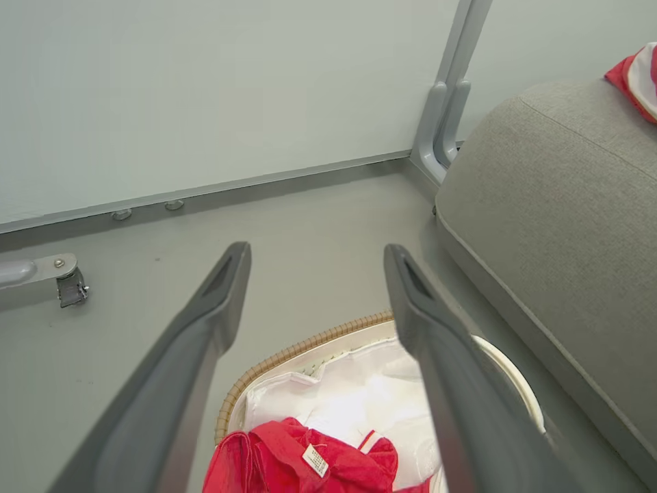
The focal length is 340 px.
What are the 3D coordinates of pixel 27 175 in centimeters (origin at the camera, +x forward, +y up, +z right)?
(48.2, 11.2, -47.6)

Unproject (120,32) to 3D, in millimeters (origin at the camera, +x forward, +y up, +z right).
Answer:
(414, 288, -278)

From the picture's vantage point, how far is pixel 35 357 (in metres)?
0.465

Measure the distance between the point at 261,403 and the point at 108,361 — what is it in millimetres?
288

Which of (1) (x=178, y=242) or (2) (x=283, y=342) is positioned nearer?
(2) (x=283, y=342)

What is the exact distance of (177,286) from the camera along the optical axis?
0.573 metres

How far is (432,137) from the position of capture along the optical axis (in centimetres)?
78.5

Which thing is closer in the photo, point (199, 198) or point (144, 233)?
point (144, 233)

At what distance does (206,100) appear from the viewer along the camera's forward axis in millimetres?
528

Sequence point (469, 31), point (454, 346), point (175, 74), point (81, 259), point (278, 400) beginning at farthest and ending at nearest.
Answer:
point (469, 31) > point (81, 259) > point (175, 74) > point (278, 400) > point (454, 346)

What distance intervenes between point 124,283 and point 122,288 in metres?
0.011

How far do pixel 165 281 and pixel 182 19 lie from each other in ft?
1.354

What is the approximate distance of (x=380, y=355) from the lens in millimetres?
443

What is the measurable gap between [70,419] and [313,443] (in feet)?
1.110

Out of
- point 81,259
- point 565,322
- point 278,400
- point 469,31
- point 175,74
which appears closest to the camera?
point 278,400

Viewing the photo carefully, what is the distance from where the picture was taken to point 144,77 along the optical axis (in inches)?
18.29

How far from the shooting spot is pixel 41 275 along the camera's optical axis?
1.558 ft

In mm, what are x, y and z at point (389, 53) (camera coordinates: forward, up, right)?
(609, 356, 114)

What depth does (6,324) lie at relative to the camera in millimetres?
489

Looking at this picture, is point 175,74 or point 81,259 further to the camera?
point 81,259

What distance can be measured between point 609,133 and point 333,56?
0.412 m

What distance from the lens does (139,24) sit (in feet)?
1.370

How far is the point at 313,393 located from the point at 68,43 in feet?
1.798
